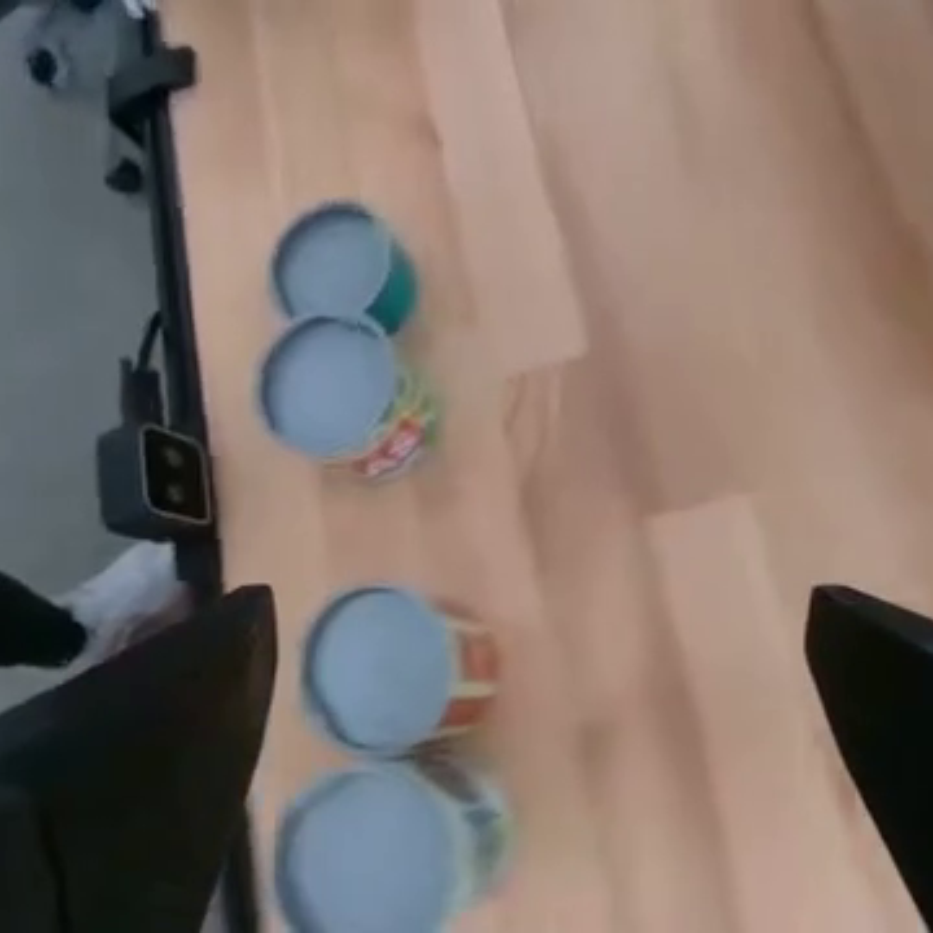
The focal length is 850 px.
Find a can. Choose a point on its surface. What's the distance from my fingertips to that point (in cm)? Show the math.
Where the fingertips would meet: at (556, 617), depth ≈ 10.9 cm
Can: at (340, 268), depth ≈ 39.1 cm
Ahead = object depth - fingertip depth = 39.1 - 10.9 = 28.2 cm
Right of the fingertips ≈ -7.3 cm
Down from the fingertips ≈ -11.3 cm
Distance = √(ahead² + right² + down²) = √(28.2² + (-7.3)² + (-11.3)²) = 31.2 cm
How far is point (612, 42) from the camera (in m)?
0.407
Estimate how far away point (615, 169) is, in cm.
39.1
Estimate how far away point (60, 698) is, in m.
0.073
